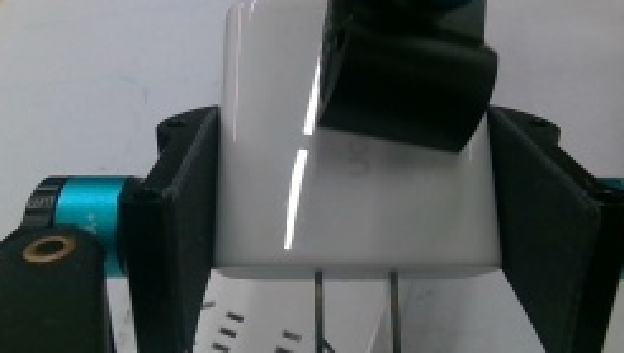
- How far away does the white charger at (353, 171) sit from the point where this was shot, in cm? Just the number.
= 9.2
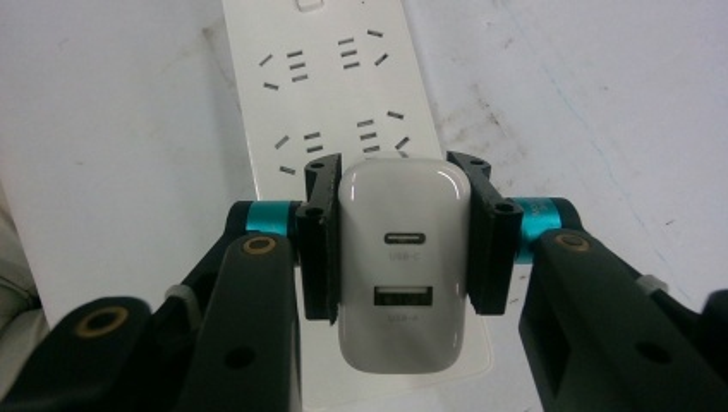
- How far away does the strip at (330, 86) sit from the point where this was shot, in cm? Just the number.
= 17.4
